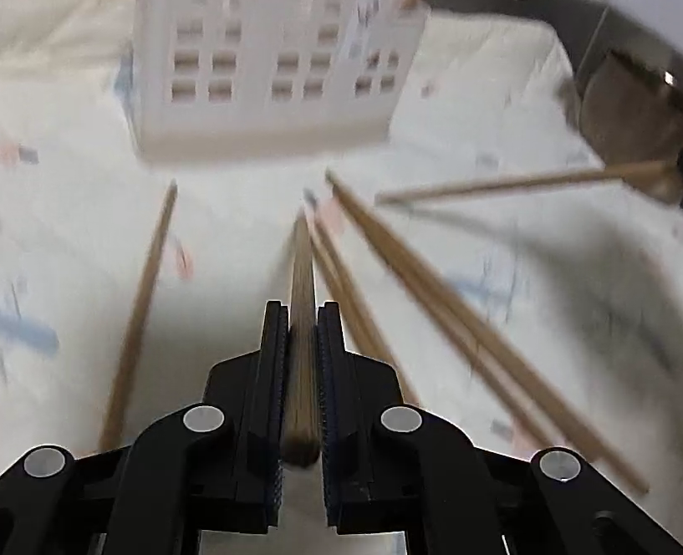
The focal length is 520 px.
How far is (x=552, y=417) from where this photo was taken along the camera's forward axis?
252mm

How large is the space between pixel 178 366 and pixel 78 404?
0.050 m

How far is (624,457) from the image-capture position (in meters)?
0.244

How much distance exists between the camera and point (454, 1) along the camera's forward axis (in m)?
0.451

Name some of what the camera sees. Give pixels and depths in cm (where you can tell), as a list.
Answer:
- round wooden chopstick [300,307]
- holder [272,67]: 28.2 cm

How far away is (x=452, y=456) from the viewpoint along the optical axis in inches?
3.02

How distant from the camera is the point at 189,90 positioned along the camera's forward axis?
273 millimetres

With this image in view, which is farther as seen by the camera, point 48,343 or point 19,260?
point 19,260

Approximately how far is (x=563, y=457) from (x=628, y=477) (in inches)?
8.58

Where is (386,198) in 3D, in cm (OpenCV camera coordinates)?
(3.0, -5.2, 33.9)

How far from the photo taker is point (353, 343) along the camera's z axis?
0.840 ft

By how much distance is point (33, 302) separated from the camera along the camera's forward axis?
0.715 feet

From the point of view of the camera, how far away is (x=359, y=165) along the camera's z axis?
0.356m

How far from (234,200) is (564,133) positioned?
361mm

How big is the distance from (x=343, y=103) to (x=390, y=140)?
0.070 m

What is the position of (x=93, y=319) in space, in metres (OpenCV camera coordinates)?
(-0.116, 0.024, 0.225)

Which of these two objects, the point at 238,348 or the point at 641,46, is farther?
the point at 641,46

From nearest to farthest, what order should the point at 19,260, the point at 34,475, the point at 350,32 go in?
the point at 34,475 → the point at 19,260 → the point at 350,32
